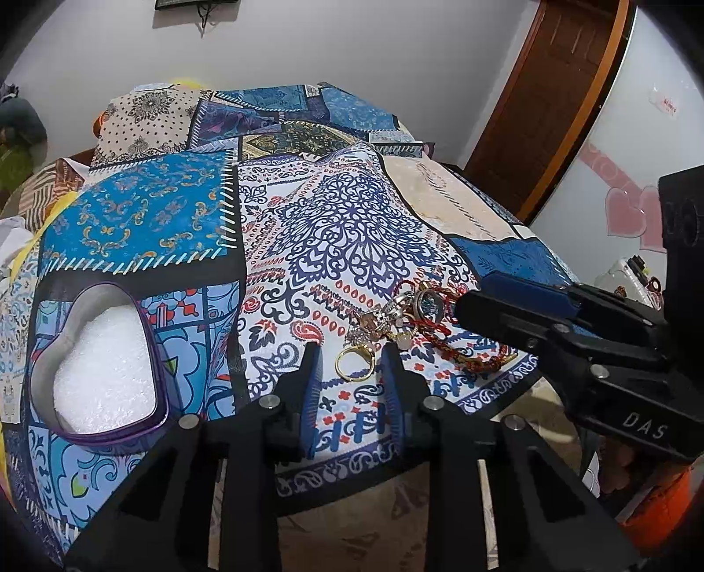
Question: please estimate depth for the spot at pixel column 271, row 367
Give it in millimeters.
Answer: 115 mm

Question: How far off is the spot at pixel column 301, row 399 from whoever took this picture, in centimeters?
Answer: 8.1 cm

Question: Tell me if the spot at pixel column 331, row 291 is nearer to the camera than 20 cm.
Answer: yes

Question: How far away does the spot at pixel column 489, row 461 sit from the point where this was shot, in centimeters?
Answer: 6.1 cm

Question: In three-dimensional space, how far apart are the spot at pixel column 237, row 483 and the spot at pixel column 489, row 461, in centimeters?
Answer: 7.0 cm

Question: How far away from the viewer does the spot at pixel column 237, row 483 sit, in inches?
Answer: 1.8 in

